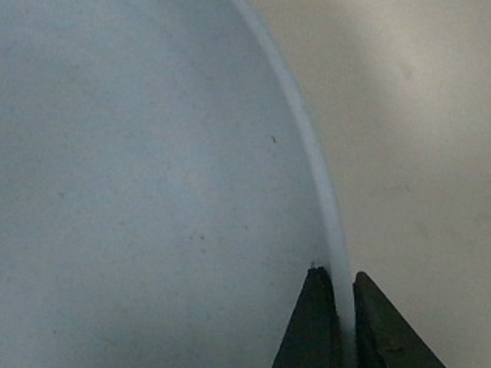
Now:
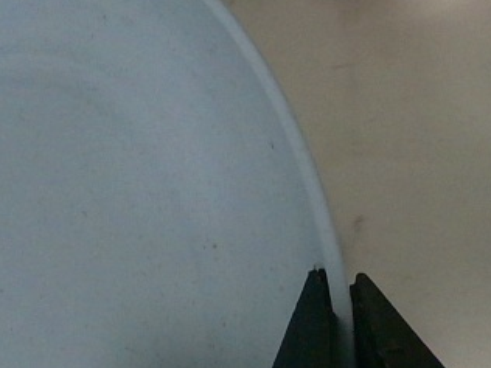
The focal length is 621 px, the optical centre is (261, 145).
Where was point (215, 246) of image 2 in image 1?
moved
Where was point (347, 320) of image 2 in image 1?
on the gripper
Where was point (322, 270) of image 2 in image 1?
on the gripper
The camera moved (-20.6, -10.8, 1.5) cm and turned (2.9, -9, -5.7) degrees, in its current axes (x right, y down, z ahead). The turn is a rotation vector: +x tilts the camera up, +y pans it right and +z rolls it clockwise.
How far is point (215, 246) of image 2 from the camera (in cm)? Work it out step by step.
Match in image 1: it moved, so can't triangulate
Depth by eye: about 12.2 cm
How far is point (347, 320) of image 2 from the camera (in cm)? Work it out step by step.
Match in image 1: it moves with the camera, so can't triangulate
Depth by eye: about 8.6 cm
